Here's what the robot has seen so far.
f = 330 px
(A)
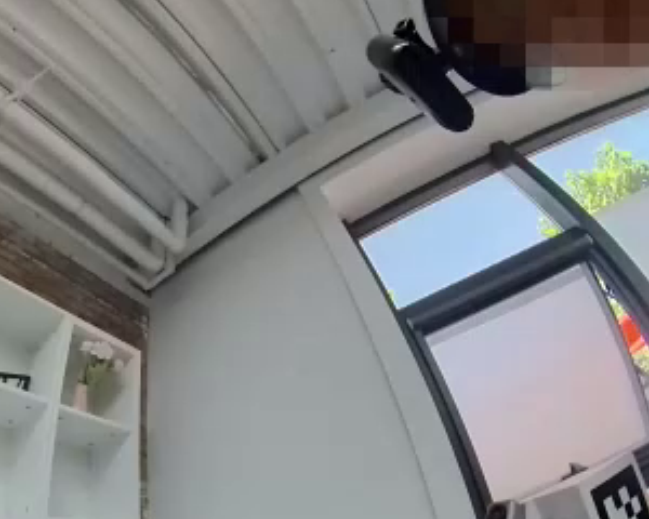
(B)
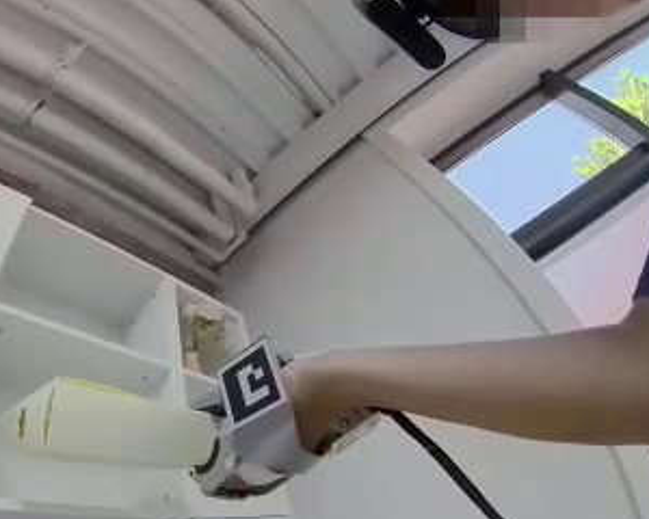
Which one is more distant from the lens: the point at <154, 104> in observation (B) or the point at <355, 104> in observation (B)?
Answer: the point at <355, 104> in observation (B)
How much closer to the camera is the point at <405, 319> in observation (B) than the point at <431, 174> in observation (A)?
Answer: 2.9 feet
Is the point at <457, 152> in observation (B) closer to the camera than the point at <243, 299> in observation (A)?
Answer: no
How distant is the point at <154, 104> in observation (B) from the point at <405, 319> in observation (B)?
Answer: around 5.0 feet
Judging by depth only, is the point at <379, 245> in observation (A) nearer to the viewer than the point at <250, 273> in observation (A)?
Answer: no
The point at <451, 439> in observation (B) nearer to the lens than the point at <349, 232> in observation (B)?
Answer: yes
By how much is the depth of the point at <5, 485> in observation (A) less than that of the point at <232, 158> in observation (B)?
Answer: 4.7 feet
